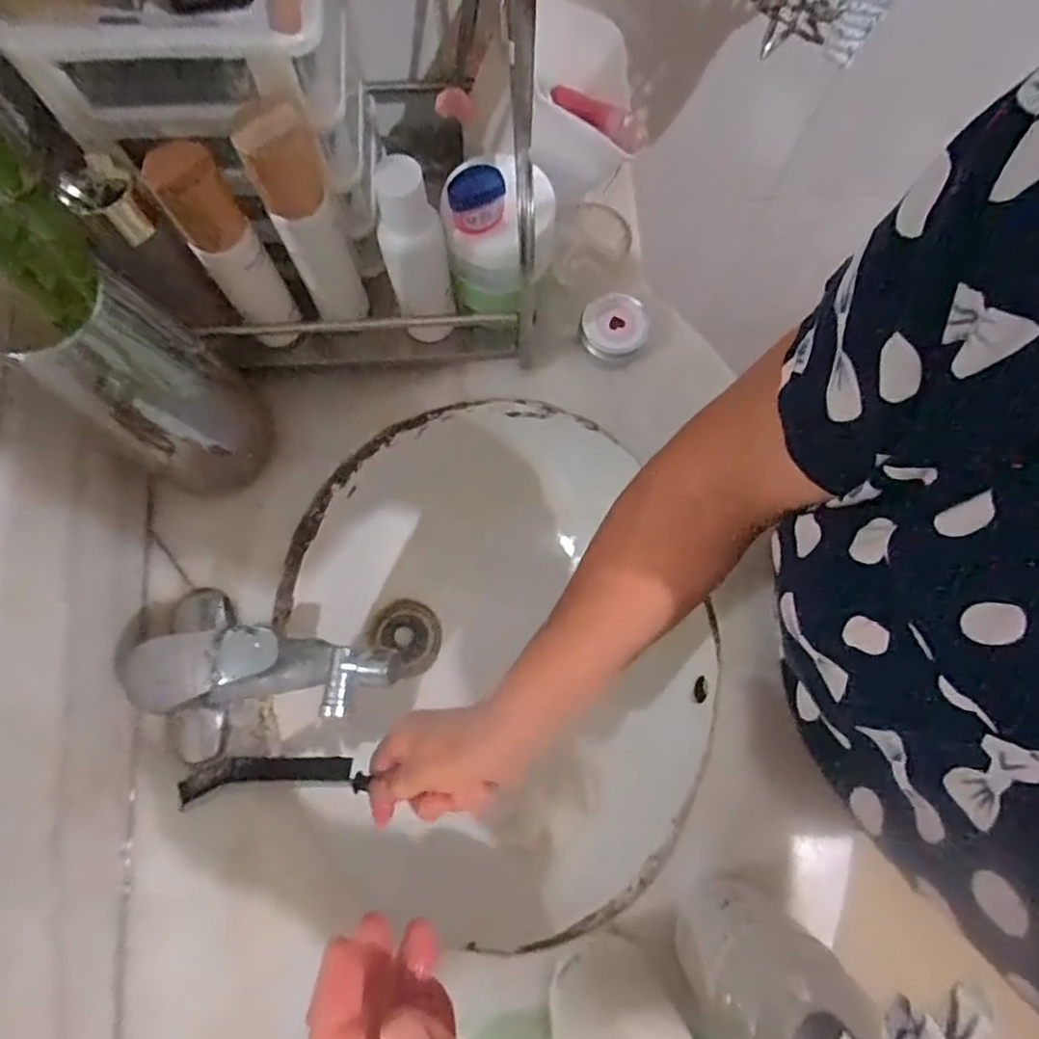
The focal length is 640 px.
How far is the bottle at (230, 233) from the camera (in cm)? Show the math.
Endpoints: (160, 143), (289, 322)
Physical size ≈ 14.0 cm
Apparent size = √((289 − 160)² + (322 − 143)²) = 221 px
Depth = focal length × physical size ÷ apparent size = 640 × 14.0 ÷ 221 = 40.5 cm
